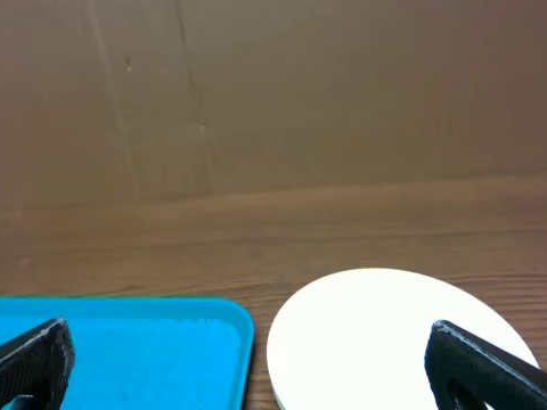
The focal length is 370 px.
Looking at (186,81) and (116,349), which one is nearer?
(116,349)

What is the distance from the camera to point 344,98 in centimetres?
56.2

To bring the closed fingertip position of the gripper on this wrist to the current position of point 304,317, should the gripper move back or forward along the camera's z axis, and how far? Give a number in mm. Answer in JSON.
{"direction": "forward", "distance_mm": 229}

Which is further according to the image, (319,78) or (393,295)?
(319,78)

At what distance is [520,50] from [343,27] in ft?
0.778

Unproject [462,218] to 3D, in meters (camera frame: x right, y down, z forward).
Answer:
(0.236, 0.016, 0.480)

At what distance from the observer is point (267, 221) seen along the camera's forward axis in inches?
20.96

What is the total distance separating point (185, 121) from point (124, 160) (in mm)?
135

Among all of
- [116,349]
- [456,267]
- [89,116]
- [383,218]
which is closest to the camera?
[116,349]

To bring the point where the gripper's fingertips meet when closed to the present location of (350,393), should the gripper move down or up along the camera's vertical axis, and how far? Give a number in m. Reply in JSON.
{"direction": "down", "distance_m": 0.104}

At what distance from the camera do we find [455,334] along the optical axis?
8.6 centimetres

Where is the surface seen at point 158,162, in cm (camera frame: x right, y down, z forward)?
(-19.9, -7.4, 62.8)

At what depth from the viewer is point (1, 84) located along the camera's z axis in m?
0.594

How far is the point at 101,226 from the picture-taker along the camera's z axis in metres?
0.578

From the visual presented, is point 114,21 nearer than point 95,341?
No

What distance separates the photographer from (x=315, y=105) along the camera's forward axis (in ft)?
1.867

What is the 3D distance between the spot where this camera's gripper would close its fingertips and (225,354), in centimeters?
24.6

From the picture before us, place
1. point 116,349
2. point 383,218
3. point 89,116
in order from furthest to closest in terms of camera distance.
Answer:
point 89,116
point 383,218
point 116,349

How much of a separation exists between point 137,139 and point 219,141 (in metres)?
0.143

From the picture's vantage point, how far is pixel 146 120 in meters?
0.600

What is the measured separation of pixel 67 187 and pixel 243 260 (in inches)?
16.53

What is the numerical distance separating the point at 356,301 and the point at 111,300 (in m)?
0.251

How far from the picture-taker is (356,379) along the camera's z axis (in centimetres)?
28.5

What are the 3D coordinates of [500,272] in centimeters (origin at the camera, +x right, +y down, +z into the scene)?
(22.5, 6.7, 38.1)

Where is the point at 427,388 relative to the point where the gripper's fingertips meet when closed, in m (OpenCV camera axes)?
(0.118, 0.098, 0.178)

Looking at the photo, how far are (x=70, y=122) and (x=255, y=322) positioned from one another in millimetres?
494

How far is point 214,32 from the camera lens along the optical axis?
1.764 ft
